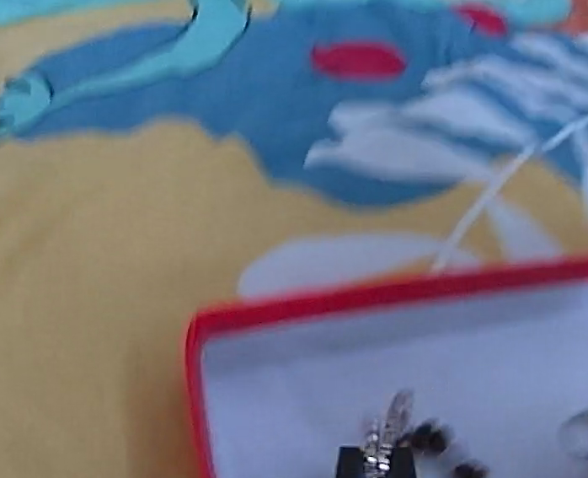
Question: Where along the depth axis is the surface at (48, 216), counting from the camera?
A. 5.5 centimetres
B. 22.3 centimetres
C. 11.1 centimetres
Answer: B. 22.3 centimetres

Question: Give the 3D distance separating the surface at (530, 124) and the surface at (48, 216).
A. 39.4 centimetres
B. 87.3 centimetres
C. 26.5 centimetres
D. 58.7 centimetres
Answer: C. 26.5 centimetres

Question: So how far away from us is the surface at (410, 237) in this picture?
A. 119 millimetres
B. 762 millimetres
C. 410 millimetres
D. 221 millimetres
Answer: D. 221 millimetres

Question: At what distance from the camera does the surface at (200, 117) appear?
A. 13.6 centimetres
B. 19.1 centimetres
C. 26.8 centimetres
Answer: C. 26.8 centimetres

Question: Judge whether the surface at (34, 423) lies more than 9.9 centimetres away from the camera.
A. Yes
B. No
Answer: A. Yes

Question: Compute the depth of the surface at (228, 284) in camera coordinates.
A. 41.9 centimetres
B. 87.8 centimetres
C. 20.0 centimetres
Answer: C. 20.0 centimetres

